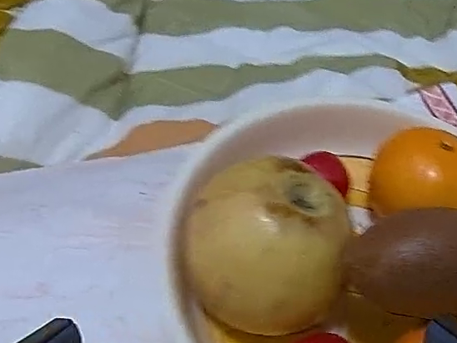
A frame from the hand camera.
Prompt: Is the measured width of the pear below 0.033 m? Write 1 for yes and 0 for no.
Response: 0

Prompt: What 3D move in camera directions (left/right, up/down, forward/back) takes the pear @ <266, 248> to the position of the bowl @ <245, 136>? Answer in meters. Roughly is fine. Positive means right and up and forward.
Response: -0.01, 0.05, 0.08

